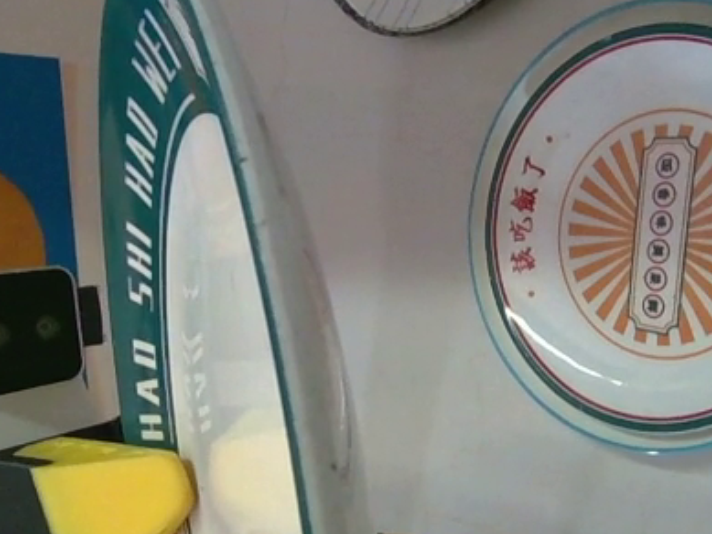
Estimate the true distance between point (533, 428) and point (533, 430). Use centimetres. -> 0.1 cm
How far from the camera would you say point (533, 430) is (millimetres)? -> 414 mm
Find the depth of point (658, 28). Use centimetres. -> 32.3 cm
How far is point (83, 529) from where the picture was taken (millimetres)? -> 175 mm
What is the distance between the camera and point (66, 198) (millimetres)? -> 757 mm
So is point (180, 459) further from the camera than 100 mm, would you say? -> Yes
